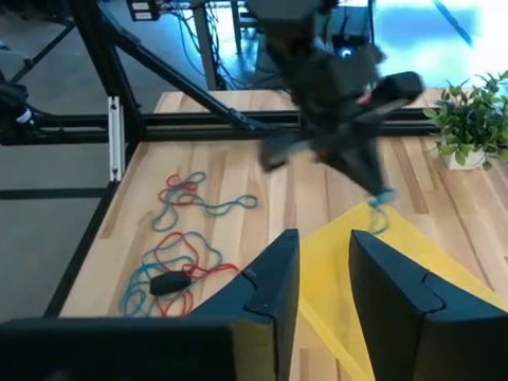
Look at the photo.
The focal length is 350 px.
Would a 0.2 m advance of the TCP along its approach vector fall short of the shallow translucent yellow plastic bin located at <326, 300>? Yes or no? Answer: yes
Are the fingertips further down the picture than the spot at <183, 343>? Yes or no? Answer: no
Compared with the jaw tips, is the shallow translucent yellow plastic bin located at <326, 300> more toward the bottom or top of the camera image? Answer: bottom
